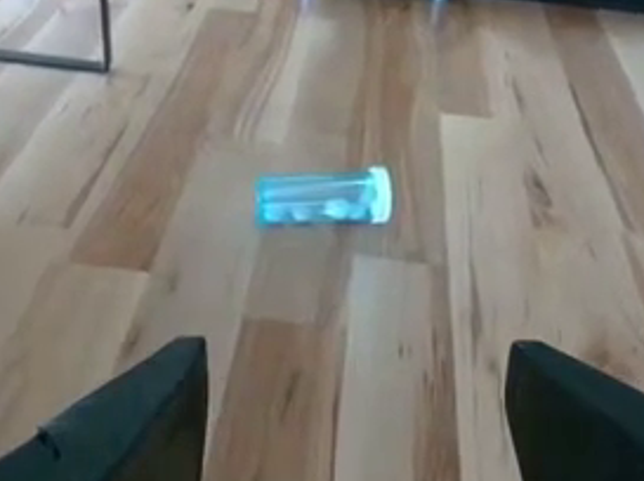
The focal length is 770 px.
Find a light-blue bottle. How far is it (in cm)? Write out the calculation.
Location: (326, 199)
Opposite edges: (255, 197), (392, 194)
Apparent span = sqrt((392 - 255)^2 + (197 - 194)^2) = 137 px
Physical span: about 6.5 cm
Depth = focal length * physical span / apparent span = 770 * 6.5 / 137 = 36.5 cm
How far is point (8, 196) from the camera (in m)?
0.369
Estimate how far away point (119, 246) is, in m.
0.348
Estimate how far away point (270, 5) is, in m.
0.572
